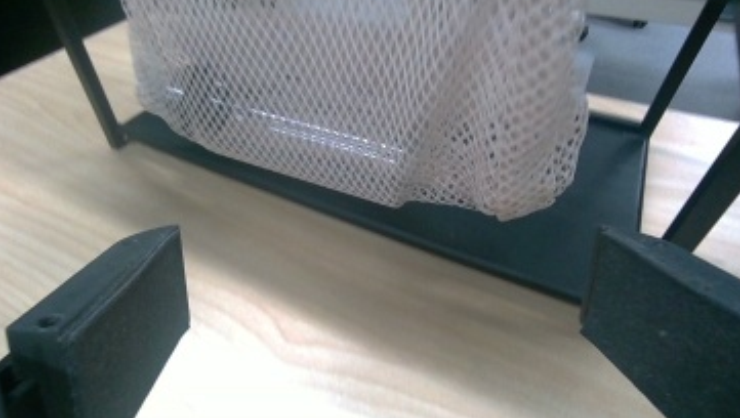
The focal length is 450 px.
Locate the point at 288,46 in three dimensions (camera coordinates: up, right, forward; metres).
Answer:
(0.082, -0.041, 0.222)

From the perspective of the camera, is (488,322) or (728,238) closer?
(488,322)

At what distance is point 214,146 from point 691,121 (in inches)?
15.23

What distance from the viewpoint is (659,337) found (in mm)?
77

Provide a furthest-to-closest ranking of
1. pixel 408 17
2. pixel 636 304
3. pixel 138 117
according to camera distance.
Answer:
pixel 138 117 > pixel 408 17 > pixel 636 304

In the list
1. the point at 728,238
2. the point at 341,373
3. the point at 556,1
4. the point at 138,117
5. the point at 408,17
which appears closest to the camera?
the point at 556,1

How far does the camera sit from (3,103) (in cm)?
42.2

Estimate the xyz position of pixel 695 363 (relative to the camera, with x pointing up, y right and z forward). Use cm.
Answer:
(-2.4, 4.9, 7.0)

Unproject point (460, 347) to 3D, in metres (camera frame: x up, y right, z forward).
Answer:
(-0.073, 0.047, 0.238)

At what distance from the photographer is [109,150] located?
363 millimetres

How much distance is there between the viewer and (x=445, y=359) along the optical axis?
23.3 centimetres

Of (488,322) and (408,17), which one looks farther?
(488,322)

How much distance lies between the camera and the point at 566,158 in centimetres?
21.3

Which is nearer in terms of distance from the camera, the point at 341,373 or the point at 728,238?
the point at 341,373

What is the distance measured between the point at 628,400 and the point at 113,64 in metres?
0.545

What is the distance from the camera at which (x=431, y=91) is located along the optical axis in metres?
0.204

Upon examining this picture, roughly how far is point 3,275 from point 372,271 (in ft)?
0.775

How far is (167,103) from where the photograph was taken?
11.20 inches

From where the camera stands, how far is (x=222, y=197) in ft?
1.054

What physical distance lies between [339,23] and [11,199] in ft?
0.964

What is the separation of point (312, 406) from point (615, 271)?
0.170 metres

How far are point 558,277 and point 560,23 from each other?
14.8 centimetres

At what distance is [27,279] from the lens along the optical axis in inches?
10.51
